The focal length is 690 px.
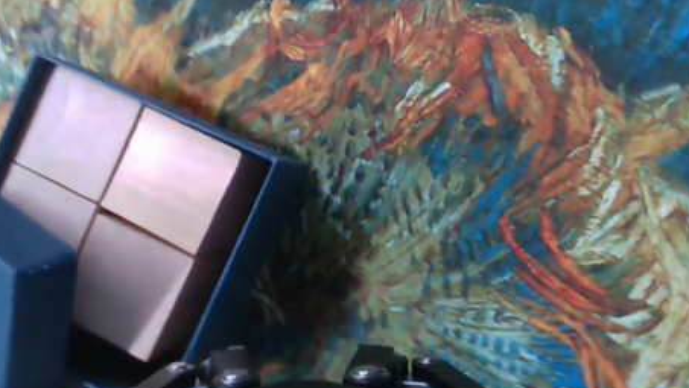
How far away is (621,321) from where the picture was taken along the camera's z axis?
37.9 cm

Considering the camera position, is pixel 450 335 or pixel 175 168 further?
pixel 450 335

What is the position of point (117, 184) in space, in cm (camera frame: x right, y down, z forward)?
(-12.1, -0.5, 36.1)

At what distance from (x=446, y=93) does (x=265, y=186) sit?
126mm

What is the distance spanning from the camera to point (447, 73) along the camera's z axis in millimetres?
395

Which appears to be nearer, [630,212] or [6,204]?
[6,204]

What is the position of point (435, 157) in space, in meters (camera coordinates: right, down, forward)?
(0.052, -0.021, 0.395)

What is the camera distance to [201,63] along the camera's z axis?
419 millimetres

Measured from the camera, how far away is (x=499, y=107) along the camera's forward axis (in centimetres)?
39.0

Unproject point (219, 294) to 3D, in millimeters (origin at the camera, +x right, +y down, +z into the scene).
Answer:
(-63, 50, 344)

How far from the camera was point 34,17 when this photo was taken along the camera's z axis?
0.44 m

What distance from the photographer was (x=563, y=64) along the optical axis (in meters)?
0.39

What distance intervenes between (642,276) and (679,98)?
0.318 feet

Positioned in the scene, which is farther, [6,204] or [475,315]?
[475,315]

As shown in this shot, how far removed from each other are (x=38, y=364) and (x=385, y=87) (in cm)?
23.5

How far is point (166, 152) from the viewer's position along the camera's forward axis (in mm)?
358

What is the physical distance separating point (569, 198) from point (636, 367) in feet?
0.31

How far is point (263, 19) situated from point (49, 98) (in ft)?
0.43

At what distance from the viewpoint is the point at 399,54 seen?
0.40 m

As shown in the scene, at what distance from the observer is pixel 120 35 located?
42.7 cm

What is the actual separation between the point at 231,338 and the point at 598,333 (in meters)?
0.21
